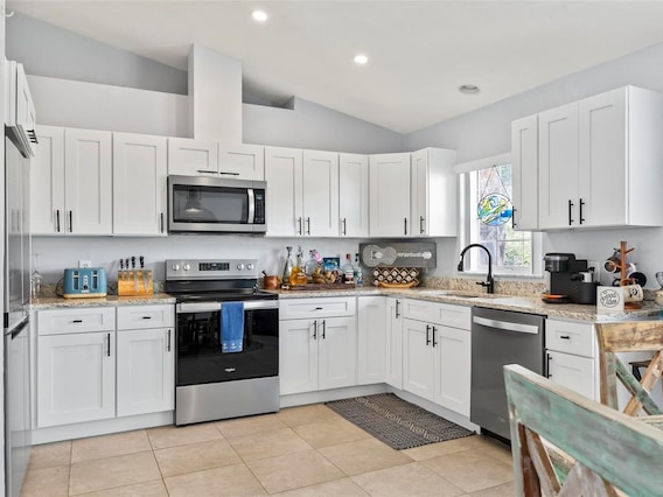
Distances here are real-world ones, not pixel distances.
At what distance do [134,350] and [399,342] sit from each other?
2.01 meters

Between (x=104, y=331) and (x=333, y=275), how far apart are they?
6.52ft

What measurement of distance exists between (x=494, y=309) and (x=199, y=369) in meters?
2.12

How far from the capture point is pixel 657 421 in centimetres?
133

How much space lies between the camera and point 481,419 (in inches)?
134

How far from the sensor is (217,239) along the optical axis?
466cm

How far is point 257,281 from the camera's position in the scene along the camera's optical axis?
15.6 ft

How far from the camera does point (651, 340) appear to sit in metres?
1.63

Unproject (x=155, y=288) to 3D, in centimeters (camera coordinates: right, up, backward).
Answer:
(-145, -33, -442)

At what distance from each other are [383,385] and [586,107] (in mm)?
2745

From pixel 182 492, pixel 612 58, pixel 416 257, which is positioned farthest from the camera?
pixel 416 257

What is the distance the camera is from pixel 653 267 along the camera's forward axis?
3074 millimetres

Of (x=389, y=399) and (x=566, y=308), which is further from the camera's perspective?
(x=389, y=399)

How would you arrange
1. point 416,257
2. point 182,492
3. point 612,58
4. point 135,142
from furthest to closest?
1. point 416,257
2. point 135,142
3. point 612,58
4. point 182,492

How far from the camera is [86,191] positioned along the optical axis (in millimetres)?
3937

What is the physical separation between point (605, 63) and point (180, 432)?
375 centimetres

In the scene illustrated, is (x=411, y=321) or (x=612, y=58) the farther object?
(x=411, y=321)

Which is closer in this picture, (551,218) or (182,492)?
(182,492)

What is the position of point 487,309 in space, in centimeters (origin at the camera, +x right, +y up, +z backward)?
(99, -39, -335)

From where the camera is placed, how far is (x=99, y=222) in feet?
13.0

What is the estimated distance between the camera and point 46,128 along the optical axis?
3812mm

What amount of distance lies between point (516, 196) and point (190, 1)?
260 centimetres

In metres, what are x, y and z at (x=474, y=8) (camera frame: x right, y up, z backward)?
(0.83, 1.39, -3.06)
